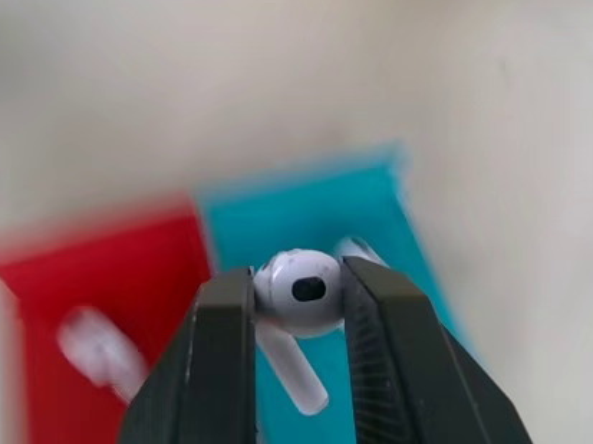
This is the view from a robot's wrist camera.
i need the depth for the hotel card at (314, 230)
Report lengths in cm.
No hotel card in view.
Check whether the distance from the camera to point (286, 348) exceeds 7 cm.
Yep.
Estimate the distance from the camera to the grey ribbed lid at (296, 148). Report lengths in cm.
Grey ribbed lid not found.
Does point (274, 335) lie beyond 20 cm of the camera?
Nope.
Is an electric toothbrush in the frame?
Nope.
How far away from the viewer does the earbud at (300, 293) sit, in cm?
Around 9.8 cm.
